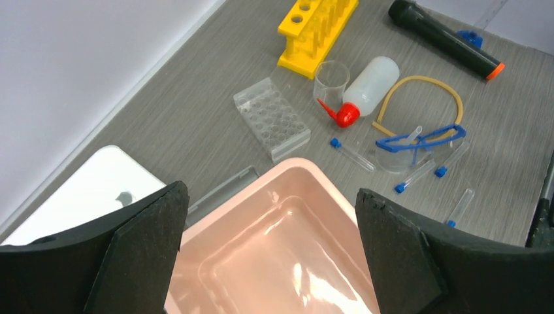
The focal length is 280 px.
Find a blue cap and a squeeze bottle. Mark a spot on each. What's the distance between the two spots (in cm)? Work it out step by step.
Blue cap: pixel (441, 171), depth ~ 46.1 cm
Squeeze bottle: pixel (366, 91), depth ~ 47.6 cm
Gap in the image plane ~ 17.9 cm
Depth gap = 47.6 - 46.1 = 1.5 cm
Straight-line distance = sqrt(gap in the image plane**2 + depth gap**2) = sqrt(17.9**2 + 1.5**2) = 18.0 cm
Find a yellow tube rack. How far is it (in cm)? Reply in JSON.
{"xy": [316, 19], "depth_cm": 51.3}
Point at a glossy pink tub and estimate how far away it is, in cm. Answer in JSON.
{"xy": [272, 258], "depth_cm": 42.3}
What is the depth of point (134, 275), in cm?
9.3
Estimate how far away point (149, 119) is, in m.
0.53
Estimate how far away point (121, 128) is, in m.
0.52
